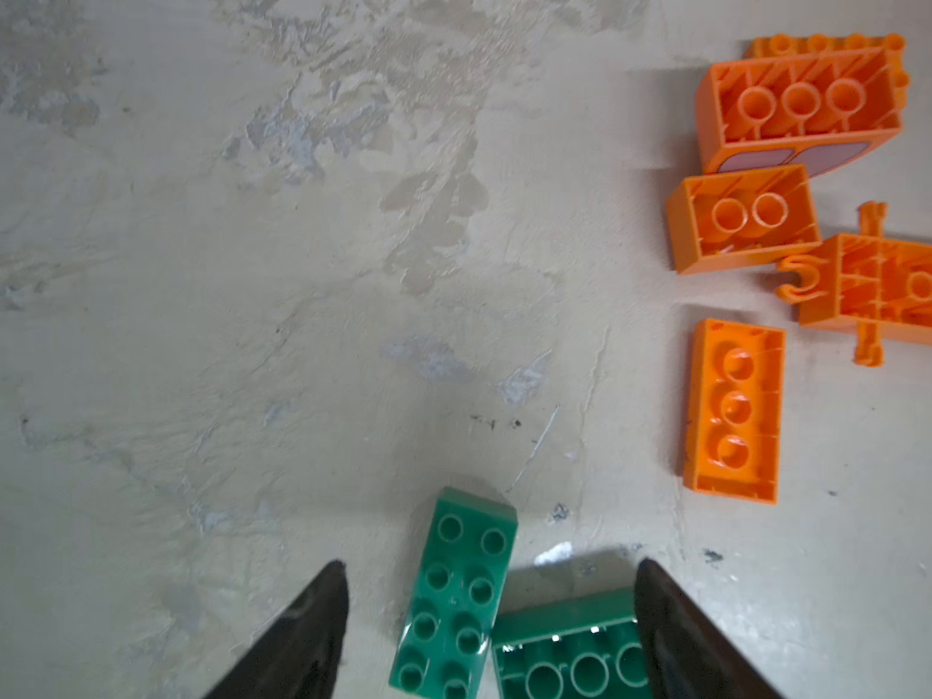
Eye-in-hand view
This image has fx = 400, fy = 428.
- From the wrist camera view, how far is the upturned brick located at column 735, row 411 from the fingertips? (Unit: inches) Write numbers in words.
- five inches
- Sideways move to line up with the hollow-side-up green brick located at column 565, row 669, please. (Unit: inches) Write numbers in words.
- one inch right
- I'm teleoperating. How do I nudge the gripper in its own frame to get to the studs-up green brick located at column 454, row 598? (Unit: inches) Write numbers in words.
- zero inches left / two inches down / one inch forward
